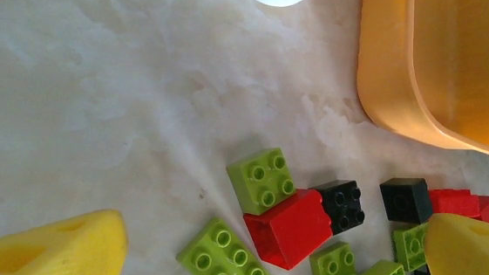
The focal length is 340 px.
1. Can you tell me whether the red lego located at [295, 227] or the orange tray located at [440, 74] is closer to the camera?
The red lego.
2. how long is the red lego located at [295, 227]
4.9 cm.
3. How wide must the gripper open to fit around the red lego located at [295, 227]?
3.4 cm.
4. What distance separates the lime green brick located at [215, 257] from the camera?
19.2 cm.
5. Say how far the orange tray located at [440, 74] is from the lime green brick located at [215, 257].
29.5 cm.
